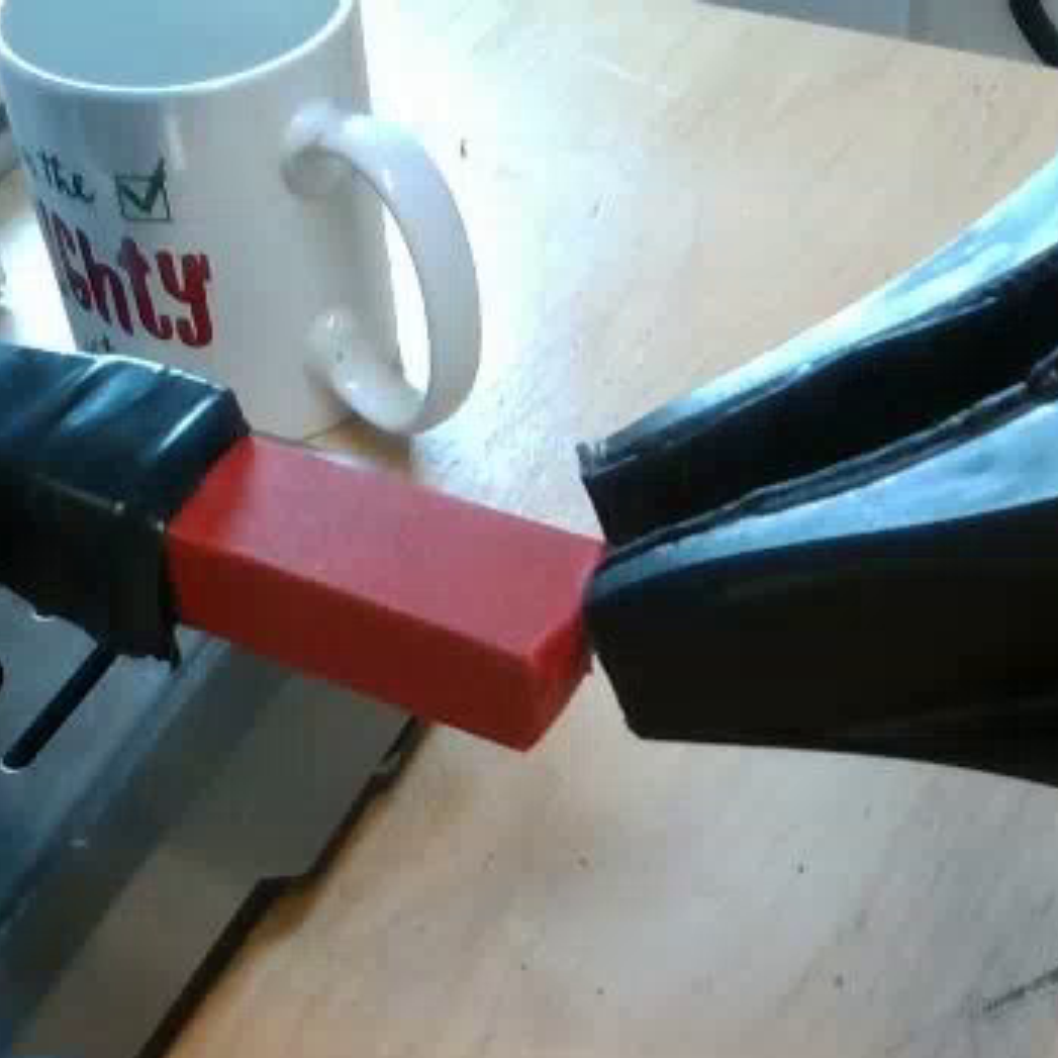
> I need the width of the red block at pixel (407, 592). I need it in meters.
Around 0.023m
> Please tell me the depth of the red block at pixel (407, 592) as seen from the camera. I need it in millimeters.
Around 198mm
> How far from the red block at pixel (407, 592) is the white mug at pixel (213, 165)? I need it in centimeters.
Around 23.1cm
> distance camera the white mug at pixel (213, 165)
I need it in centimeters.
Around 39.2cm
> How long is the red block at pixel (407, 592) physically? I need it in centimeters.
Around 4.9cm
